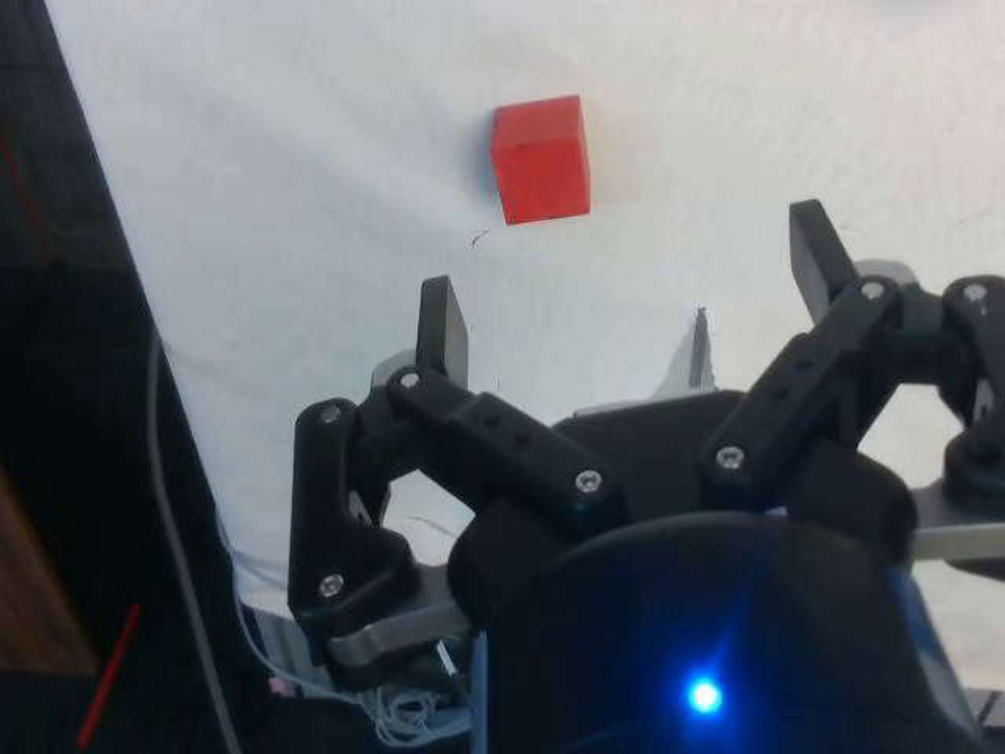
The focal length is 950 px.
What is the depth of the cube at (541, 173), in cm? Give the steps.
True size ≈ 6.6 cm
Endpoints: (532, 103), (548, 218)
Apparent size = √((548 − 532)² + (218 − 103)²) = 116 px
Distance from the camera = focal length × true size ÷ apparent size = 950 × 6.6 ÷ 116 = 54.1 cm
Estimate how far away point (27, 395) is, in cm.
138.3
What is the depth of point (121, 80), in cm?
56.1
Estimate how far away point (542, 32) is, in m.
0.524
